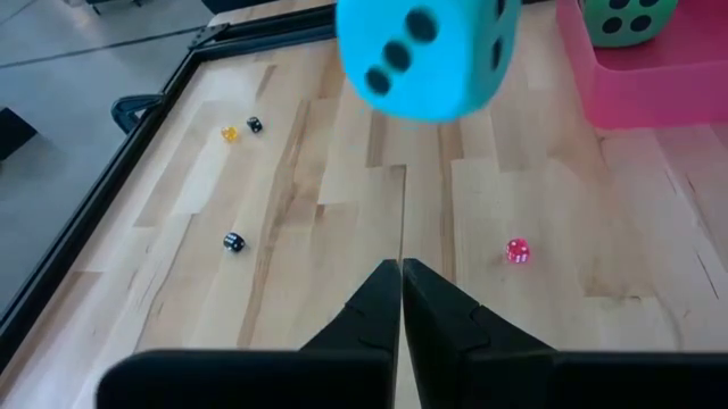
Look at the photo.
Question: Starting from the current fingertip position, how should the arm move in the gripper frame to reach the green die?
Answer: 257 mm to the right, 108 mm up and 325 mm forward in the hand's frame.

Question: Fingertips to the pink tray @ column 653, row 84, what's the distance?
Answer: I'd put it at 309 mm.

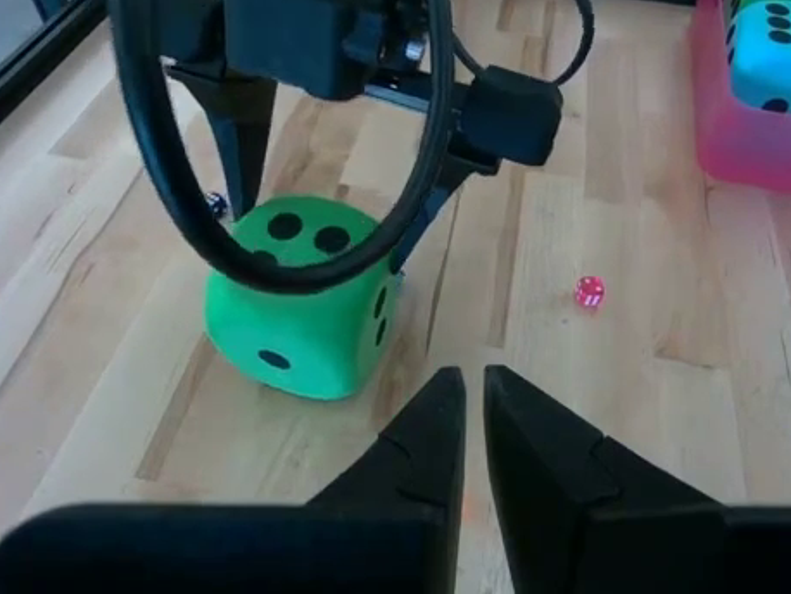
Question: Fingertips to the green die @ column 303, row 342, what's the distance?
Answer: I'd put it at 154 mm.

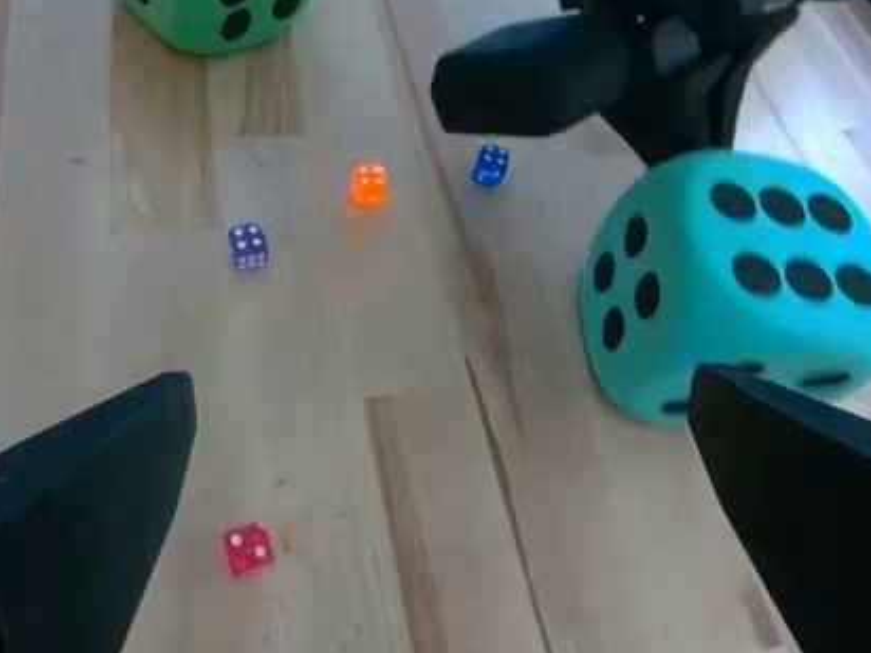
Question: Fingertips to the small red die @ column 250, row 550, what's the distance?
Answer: I'd put it at 133 mm.

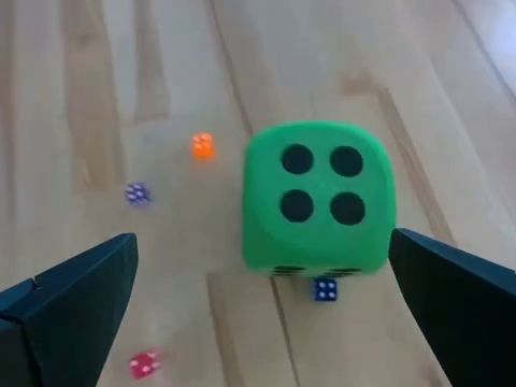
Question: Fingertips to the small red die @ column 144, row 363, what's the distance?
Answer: I'd put it at 155 mm.

